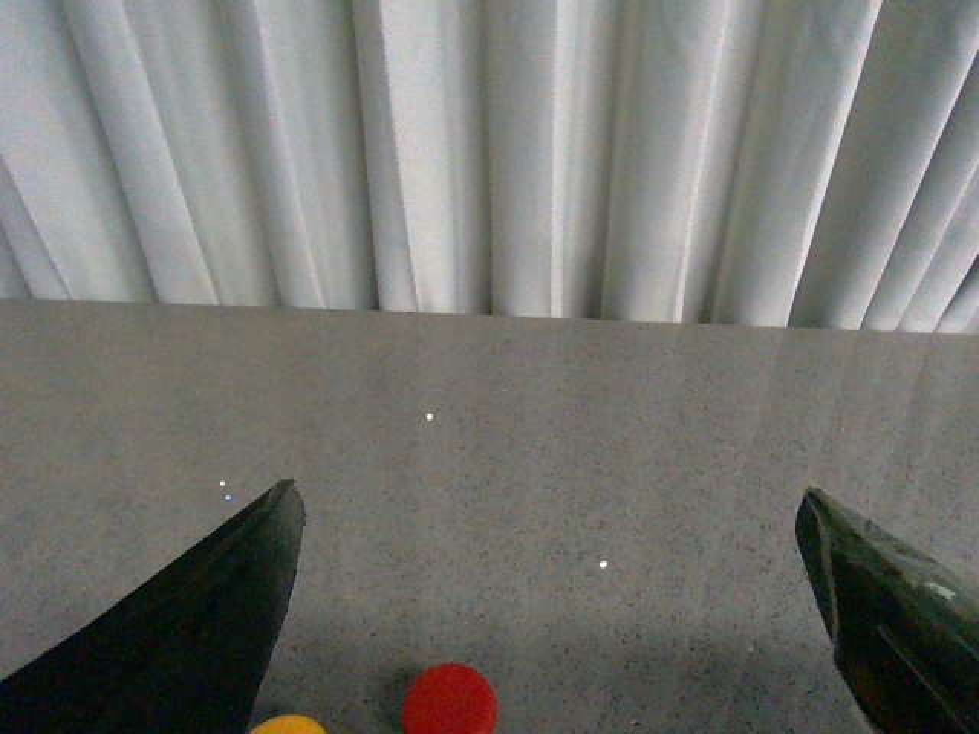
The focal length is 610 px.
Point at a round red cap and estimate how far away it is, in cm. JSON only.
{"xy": [447, 702], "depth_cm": 24.1}
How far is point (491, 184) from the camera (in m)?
0.632
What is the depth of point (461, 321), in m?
0.709
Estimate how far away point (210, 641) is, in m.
0.074
